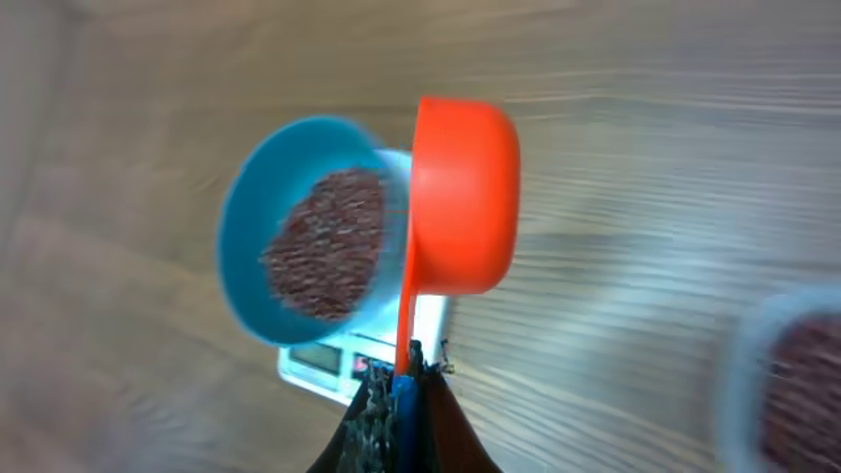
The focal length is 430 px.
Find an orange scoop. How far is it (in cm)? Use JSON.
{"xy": [463, 197], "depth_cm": 10.9}
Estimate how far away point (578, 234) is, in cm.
31.4
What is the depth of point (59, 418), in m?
0.589
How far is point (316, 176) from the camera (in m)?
0.376
